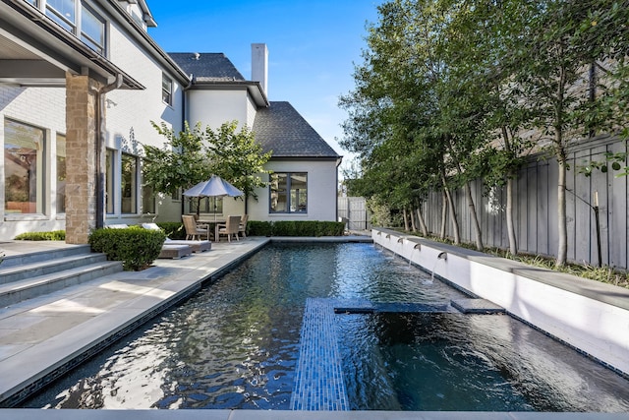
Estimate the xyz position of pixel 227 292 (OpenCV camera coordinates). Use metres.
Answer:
(-1.51, 1.43, 6.05)

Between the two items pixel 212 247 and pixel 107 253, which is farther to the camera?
pixel 212 247

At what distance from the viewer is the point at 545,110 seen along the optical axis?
548 centimetres

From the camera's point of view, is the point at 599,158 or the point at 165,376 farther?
the point at 599,158

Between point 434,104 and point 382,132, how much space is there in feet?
10.9

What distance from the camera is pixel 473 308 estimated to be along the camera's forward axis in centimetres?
493

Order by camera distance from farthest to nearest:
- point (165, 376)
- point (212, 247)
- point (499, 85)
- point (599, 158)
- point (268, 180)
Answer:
point (268, 180) → point (212, 247) → point (499, 85) → point (599, 158) → point (165, 376)

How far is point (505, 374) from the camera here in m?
3.09

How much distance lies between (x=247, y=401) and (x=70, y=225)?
20.8ft

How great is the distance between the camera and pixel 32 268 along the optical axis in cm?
536

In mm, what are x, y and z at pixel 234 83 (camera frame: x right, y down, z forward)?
(-3694, -5847, 16062)

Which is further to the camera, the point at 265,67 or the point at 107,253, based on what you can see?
the point at 265,67

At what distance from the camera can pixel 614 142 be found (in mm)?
4801

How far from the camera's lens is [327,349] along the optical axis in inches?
141

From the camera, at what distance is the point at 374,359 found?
3455 millimetres

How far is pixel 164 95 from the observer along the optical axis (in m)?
14.6

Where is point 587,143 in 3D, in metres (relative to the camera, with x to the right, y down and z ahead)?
(4.14, -1.01, 5.29)

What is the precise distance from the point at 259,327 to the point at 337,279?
10.5 feet

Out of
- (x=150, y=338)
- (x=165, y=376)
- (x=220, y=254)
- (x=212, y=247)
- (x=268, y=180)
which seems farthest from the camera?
(x=268, y=180)

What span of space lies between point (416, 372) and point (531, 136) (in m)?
5.64

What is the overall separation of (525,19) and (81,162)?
322 inches

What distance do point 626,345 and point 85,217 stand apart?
27.6 ft

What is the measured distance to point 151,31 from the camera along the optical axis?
17.1 m
